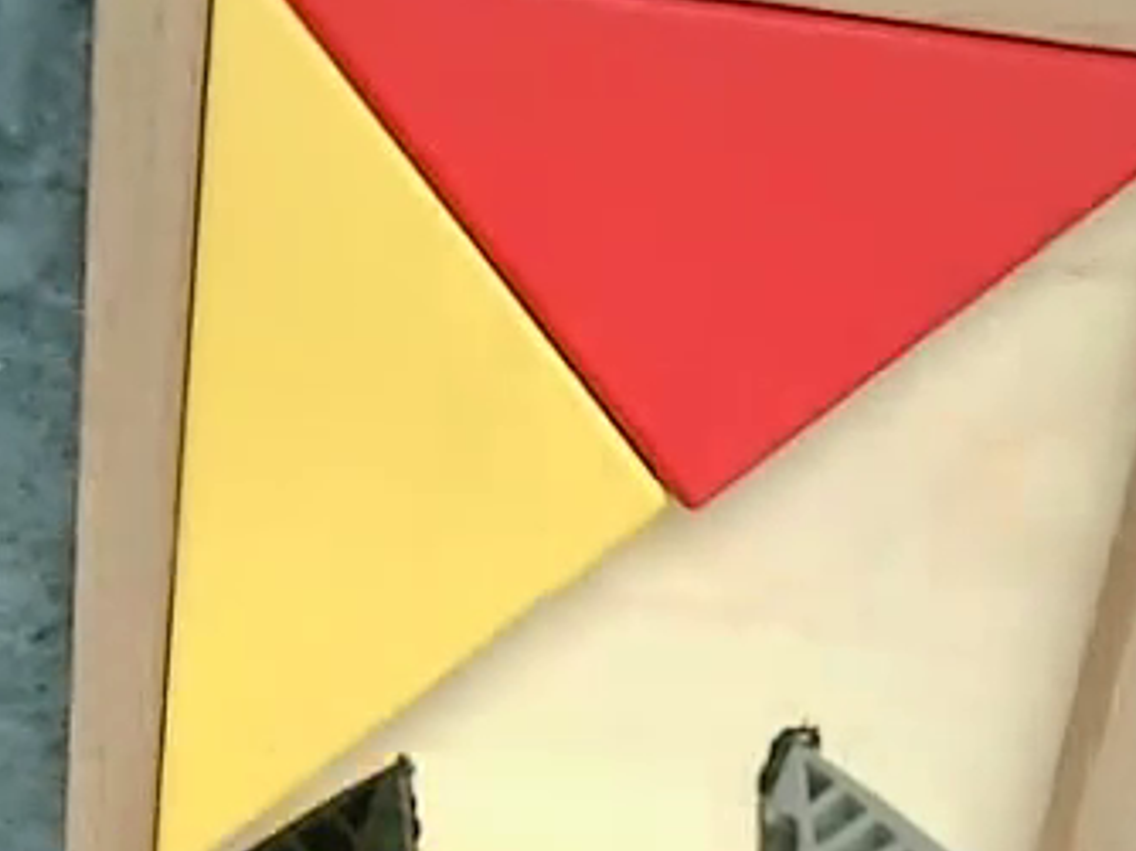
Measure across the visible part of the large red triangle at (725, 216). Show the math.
Actual size ≈ 4.8 cm
Edges: (687, 497), (754, 5)
Size in the image = sqrt((754 - 687)^2 + (497 - 5)^2) = 497 px
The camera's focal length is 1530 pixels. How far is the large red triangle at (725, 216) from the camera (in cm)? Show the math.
Distance from the camera = focal length * actual size / size in the image = 1530 * 4.8 / 497 = 14.8 cm
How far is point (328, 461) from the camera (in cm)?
15.6
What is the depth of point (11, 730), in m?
0.173
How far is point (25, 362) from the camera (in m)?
0.160
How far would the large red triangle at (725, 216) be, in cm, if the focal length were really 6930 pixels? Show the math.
Distance from the camera = focal length * actual size / size in the image = 6930 * 4.8 / 497 = 66.9 cm
